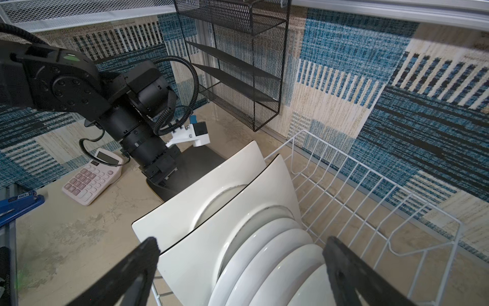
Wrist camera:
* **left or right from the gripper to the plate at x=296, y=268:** right
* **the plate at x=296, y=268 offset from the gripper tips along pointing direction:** 0.066 m
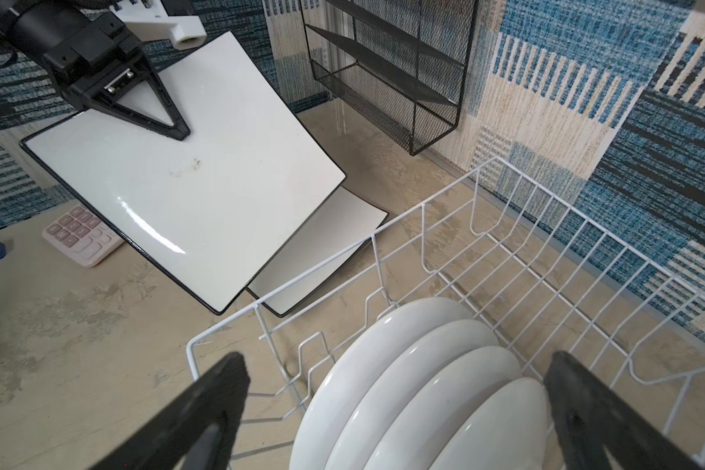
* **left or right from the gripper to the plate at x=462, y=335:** right
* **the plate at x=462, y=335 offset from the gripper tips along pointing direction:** 0.106 m
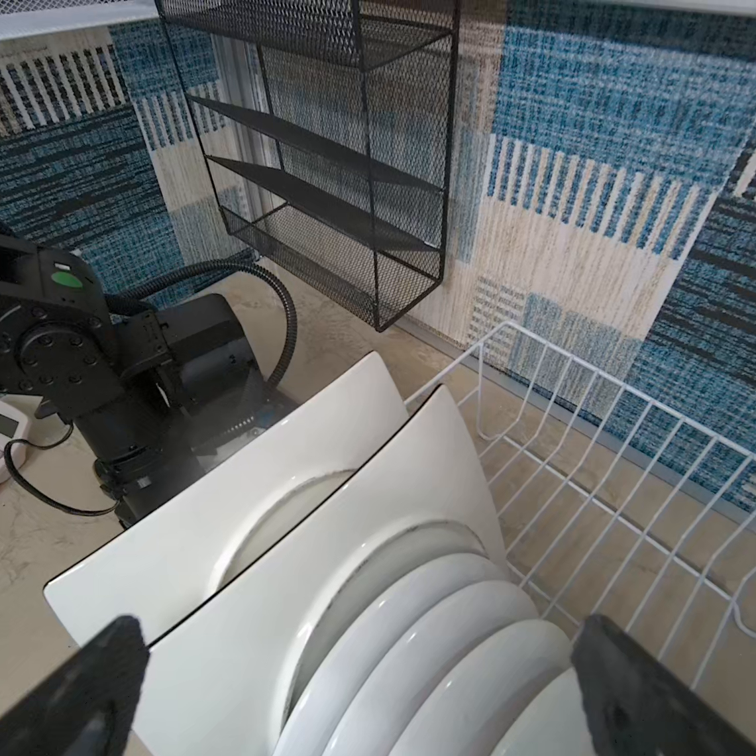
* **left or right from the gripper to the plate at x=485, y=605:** right
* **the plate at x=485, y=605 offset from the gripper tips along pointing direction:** 0.101 m
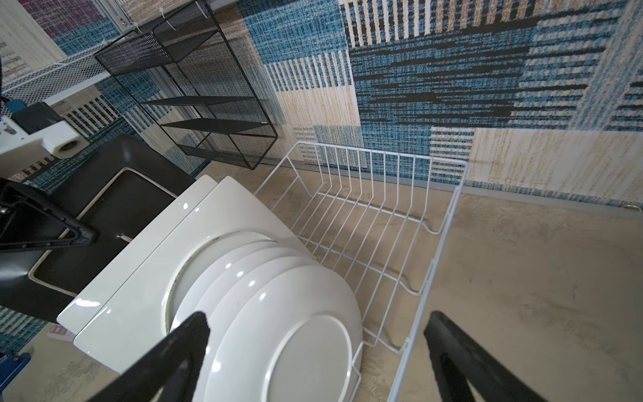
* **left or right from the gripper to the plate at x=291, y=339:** left
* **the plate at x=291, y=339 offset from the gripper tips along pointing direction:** 0.075 m
